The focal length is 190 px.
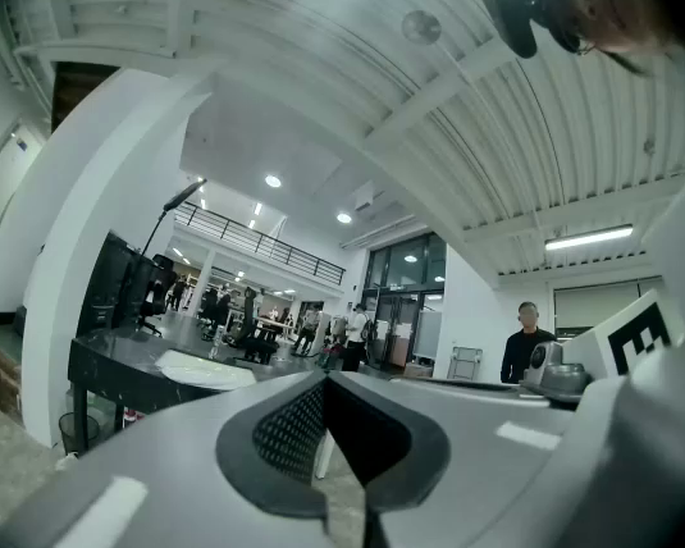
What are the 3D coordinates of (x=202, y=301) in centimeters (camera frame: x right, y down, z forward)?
(-448.4, 88.7, 528.6)

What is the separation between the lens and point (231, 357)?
8.376 feet

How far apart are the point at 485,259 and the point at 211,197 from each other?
8901 millimetres

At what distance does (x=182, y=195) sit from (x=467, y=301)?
521.0 centimetres

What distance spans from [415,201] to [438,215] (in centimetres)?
39.4

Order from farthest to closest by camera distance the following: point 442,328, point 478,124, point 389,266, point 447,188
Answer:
point 389,266, point 442,328, point 447,188, point 478,124

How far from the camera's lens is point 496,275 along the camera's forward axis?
11.281ft

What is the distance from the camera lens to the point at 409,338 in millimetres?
5294

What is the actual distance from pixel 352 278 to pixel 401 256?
2.126 meters

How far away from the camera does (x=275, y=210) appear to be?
755.8cm

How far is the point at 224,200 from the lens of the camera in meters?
6.722

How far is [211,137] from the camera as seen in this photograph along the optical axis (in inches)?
183.62

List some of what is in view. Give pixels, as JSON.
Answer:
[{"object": "black table", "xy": [126, 362]}]

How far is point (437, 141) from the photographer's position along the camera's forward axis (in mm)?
1491

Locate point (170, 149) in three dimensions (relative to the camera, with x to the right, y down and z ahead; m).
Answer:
(-2.534, -1.932, 1.970)

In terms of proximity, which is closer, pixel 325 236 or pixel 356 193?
pixel 356 193

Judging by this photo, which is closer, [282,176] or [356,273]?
[282,176]

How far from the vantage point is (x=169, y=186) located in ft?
8.398
